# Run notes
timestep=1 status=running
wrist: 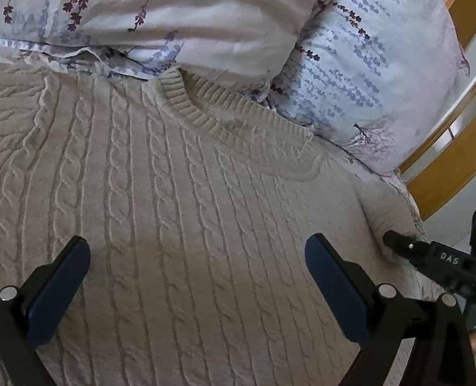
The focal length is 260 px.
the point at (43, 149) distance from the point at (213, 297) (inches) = 5.1
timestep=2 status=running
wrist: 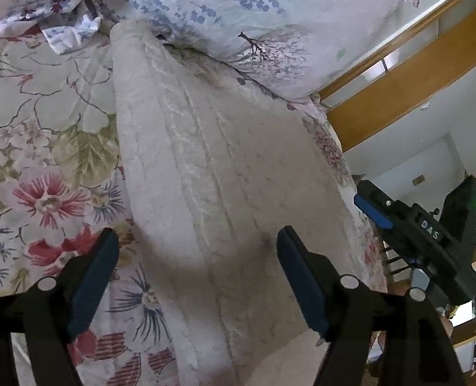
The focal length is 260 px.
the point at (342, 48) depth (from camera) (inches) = 12.8
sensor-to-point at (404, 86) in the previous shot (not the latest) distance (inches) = 13.3
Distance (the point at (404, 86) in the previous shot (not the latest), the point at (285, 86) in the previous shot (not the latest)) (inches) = 8.6
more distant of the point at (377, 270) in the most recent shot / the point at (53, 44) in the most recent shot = point at (377, 270) in the most recent shot
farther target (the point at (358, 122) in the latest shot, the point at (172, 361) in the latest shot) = point at (358, 122) in the latest shot
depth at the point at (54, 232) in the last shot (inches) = 4.1
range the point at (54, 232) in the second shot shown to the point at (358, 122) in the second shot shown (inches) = 71.3
